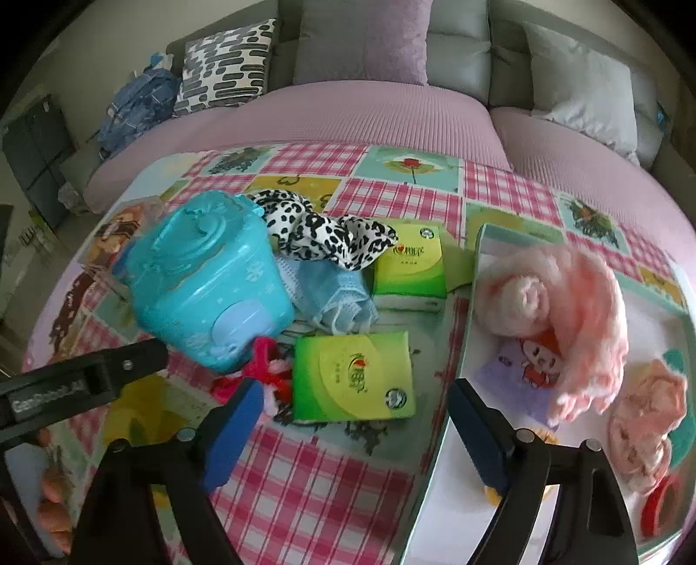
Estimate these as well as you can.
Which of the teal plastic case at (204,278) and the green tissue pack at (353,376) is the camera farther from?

the green tissue pack

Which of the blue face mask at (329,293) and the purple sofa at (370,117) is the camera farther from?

the purple sofa

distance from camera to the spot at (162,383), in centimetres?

roughly 16.0 cm

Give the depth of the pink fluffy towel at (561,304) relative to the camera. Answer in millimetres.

roughly 114 mm

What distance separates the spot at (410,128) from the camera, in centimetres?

roughly 35.1 cm

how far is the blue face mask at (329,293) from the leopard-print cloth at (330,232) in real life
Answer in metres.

roughly 0.038 m

